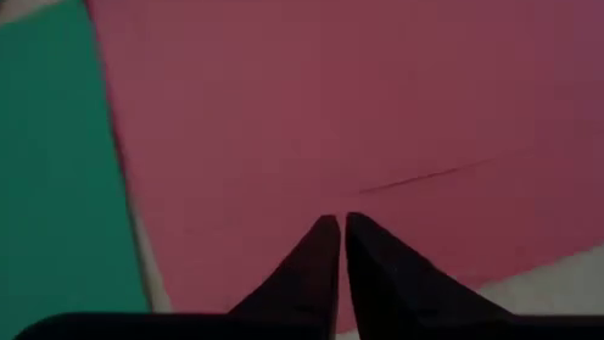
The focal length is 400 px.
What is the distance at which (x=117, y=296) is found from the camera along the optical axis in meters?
0.179

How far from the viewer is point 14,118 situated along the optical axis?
196mm

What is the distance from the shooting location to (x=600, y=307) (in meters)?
0.135

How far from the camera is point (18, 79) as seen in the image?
196mm

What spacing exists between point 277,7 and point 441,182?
0.099 metres

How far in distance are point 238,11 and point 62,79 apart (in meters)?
0.095

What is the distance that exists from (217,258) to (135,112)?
77 millimetres

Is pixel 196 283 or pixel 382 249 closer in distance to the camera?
pixel 382 249

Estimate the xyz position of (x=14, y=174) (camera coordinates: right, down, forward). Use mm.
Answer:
(-144, 2, 195)

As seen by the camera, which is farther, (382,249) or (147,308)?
(147,308)

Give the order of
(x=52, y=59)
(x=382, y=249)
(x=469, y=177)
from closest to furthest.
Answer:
(x=382, y=249)
(x=469, y=177)
(x=52, y=59)

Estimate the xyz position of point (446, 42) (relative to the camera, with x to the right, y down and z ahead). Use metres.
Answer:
(0.055, -0.049, 0.150)

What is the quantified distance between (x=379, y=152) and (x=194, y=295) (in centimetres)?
10.0

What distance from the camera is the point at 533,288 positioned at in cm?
14.0

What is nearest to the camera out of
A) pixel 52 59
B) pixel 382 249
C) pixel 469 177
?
pixel 382 249

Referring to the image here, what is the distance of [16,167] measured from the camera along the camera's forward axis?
0.639 ft

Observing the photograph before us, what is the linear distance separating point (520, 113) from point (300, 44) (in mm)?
89

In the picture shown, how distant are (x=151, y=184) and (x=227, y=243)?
4.4cm

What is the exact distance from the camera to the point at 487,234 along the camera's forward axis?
145 millimetres

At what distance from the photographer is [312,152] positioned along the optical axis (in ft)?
0.528

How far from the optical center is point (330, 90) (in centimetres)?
16.0

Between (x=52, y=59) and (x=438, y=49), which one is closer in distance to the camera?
(x=438, y=49)

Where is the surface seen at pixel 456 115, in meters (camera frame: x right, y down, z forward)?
(0.058, -0.021, 0.149)
